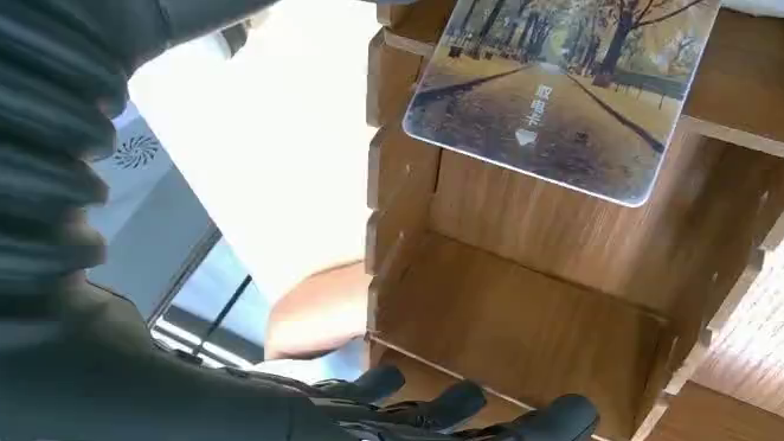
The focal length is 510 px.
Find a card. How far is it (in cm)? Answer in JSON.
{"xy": [564, 81], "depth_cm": 12.3}
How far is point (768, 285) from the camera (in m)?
0.171
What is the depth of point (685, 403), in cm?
20.9
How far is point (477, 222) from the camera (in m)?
0.207
